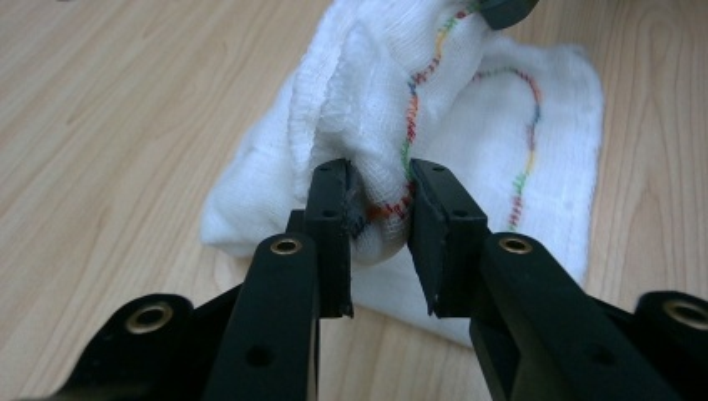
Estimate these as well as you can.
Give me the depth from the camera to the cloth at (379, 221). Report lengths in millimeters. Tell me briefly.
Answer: The depth of the cloth at (379, 221) is 96mm.
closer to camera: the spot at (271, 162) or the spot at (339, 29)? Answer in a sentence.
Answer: The nearer to the camera, of the spot at (271, 162) and the spot at (339, 29), is the spot at (339, 29).
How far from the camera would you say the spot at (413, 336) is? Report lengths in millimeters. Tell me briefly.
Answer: The depth of the spot at (413, 336) is 134mm.
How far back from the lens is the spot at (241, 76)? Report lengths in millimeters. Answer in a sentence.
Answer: Along the camera's viewing axis, the spot at (241, 76) is 211mm out.
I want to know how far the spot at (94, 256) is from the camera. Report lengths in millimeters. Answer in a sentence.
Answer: The distance between the lens and the spot at (94, 256) is 166mm.
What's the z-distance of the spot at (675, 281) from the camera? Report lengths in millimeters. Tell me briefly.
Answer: The scene depth at the spot at (675, 281) is 132mm.
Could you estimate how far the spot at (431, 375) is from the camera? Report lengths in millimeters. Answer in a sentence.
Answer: Seen from the camera, the spot at (431, 375) lies at a depth of 127mm.
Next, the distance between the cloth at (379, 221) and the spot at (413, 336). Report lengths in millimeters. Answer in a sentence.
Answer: Going straight from the cloth at (379, 221) to the spot at (413, 336) covers 60mm.
